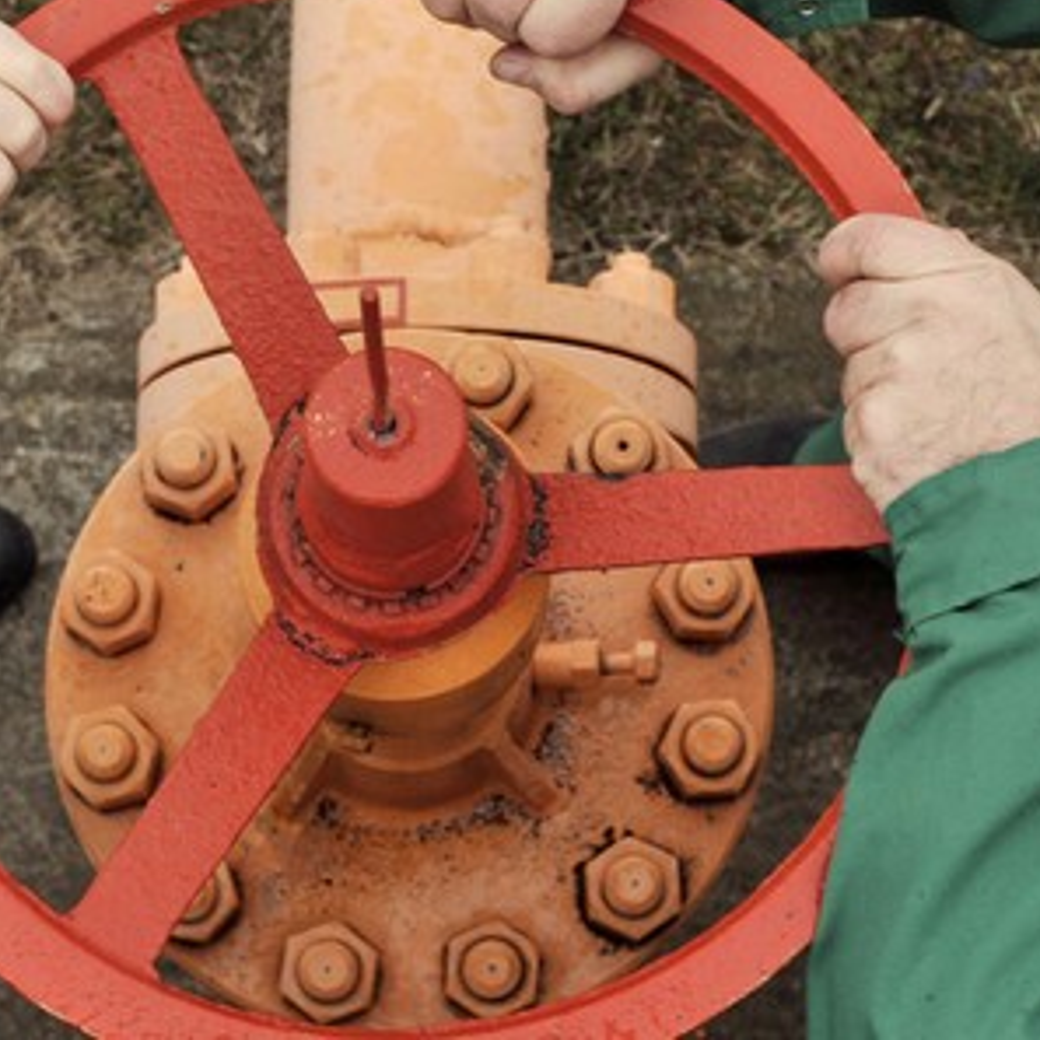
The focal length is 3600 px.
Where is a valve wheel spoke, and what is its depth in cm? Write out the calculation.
Position in the image: (222, 222)
Edges: (131, 43), (306, 390)
Size in the image = sqrt((306 - 131)**2 + (390 - 43)**2) = 389 px
True size ~ 14.8 cm
Depth = focal length * true size / size in the image = 3600 * 14.8 / 389 = 137.0 cm
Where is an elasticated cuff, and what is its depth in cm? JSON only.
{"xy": [1034, 523], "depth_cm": 133.0}
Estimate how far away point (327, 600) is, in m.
1.312
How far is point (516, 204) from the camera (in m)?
1.683
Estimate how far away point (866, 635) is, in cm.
207.3
